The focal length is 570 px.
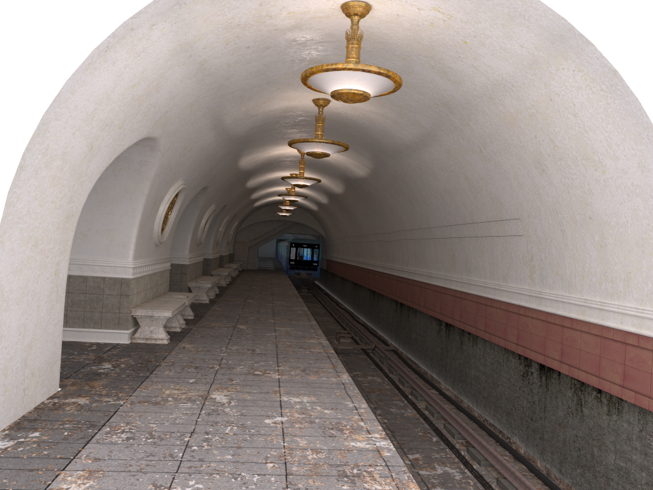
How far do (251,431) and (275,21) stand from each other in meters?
3.98

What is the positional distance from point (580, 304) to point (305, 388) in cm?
326

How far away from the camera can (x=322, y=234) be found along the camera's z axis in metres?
33.4

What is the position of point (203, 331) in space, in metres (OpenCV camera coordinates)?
(-2.18, 1.53, 10.00)

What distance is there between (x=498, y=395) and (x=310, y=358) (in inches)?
119

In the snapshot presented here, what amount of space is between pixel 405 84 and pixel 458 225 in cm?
349

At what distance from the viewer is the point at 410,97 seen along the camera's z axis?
7.99m

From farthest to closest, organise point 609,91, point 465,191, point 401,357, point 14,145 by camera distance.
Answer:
1. point 401,357
2. point 465,191
3. point 14,145
4. point 609,91

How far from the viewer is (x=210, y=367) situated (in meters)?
7.17

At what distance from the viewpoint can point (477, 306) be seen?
959 cm

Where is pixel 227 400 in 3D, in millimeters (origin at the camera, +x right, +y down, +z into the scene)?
(-1001, 1577, 5743)

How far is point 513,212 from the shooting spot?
7.90m

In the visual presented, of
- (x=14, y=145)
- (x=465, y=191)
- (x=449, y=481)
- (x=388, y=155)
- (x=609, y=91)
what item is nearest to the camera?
(x=609, y=91)

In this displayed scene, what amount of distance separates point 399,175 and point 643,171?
23.5 ft

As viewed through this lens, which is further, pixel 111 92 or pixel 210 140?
pixel 210 140

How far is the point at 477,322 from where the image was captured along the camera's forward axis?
9.55 m

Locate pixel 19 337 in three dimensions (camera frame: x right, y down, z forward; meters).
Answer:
(-2.56, 0.77, 4.71)

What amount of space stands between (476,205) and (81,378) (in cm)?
624

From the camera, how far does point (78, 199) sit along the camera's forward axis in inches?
221

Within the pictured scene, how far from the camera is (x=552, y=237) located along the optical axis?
6992 mm

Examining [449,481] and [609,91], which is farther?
[449,481]

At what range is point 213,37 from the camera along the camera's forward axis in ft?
18.3

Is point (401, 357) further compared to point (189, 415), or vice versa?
point (401, 357)
